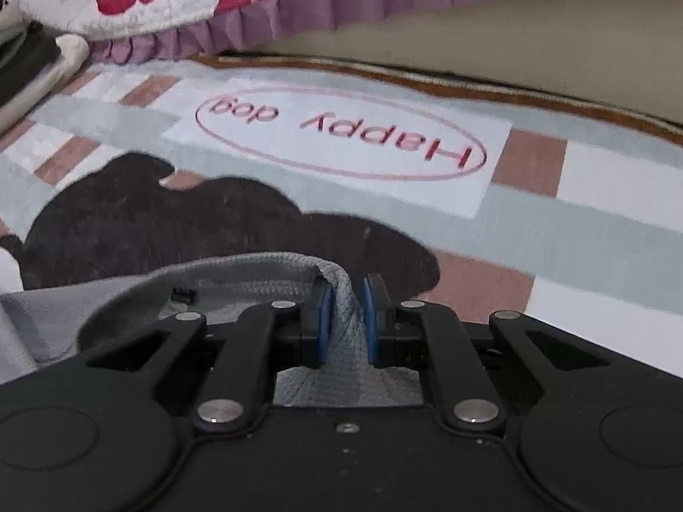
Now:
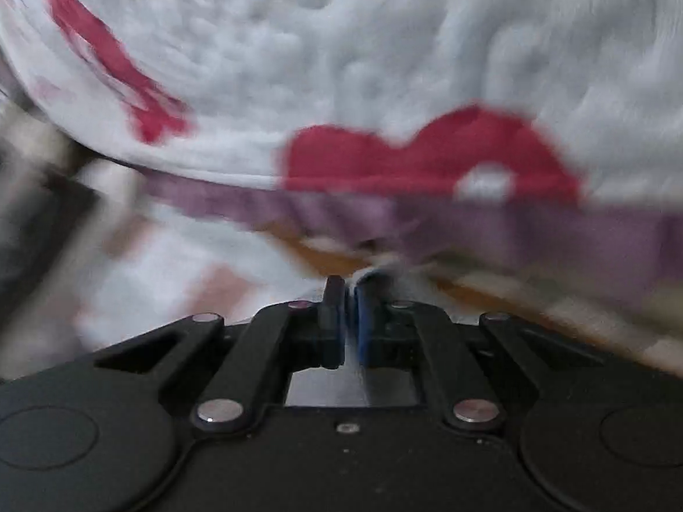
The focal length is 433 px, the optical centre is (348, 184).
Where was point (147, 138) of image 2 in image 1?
[109, 12]
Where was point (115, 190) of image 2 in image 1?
[71, 46]
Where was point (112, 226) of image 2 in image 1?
[62, 70]
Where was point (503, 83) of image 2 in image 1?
out of view
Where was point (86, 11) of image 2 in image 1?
out of view
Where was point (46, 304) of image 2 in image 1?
out of view
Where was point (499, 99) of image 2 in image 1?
out of view
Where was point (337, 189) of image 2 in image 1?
[250, 1]
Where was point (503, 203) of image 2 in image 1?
out of view
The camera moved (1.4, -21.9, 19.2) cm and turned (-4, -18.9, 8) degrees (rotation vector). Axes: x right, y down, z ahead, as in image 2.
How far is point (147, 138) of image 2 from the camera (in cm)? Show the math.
Match in image 1: (109, 12)
Lens distortion: too large to triangulate
Estimated depth ≈ 45.4 cm
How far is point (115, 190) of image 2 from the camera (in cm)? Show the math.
Match in image 1: (71, 46)
Lens distortion: too large to triangulate
Estimated depth ≈ 47.2 cm
